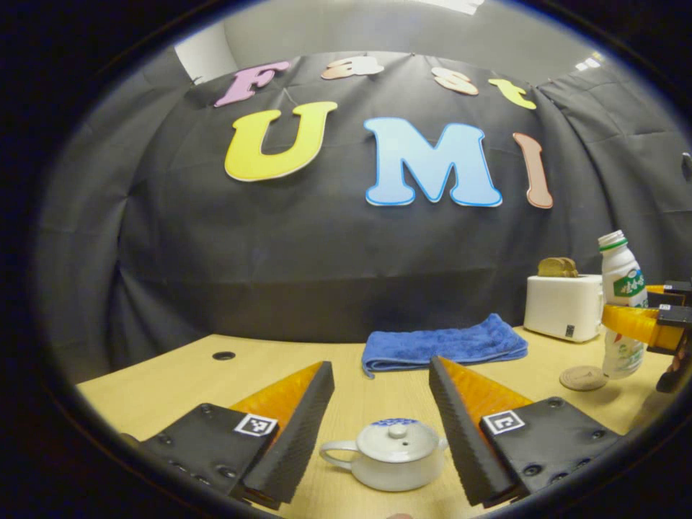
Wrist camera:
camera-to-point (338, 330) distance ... 558 mm.
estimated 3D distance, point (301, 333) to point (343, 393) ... 280 mm.
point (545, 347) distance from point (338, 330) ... 513 mm.
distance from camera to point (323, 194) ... 559 mm.
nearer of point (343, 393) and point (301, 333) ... Point (343, 393).
